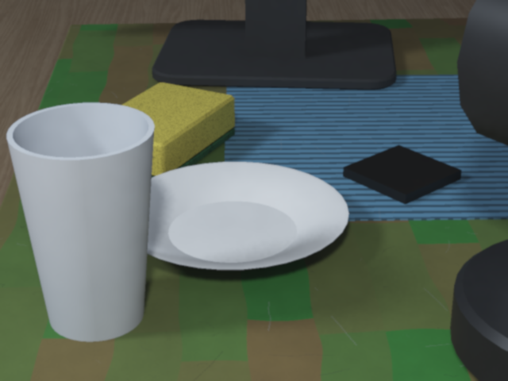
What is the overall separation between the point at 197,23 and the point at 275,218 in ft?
1.374

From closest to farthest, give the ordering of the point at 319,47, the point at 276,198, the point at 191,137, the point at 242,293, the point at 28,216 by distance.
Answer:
the point at 28,216 < the point at 242,293 < the point at 276,198 < the point at 191,137 < the point at 319,47

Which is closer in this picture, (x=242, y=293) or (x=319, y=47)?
(x=242, y=293)

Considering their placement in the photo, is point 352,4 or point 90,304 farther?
point 352,4

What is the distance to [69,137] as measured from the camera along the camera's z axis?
1.885 ft

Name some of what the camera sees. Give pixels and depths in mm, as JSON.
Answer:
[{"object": "tile", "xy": [402, 174], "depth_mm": 735}, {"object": "plate", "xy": [241, 215], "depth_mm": 687}]

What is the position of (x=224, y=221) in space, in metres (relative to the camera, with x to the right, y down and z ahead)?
(-0.020, 0.021, 0.679)

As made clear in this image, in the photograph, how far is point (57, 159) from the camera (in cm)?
50.6

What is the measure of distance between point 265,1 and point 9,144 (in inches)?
17.88

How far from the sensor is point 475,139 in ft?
2.652

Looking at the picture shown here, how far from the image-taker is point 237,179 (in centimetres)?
71.7

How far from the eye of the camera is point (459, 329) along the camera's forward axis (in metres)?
0.539

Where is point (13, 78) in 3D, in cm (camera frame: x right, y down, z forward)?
(-63.7, -29.6, 274.7)

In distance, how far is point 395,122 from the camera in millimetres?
839

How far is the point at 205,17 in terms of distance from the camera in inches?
127.61

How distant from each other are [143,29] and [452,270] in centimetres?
54.0

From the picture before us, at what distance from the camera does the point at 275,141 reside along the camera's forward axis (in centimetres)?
80.6

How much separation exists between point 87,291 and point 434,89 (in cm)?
45.8
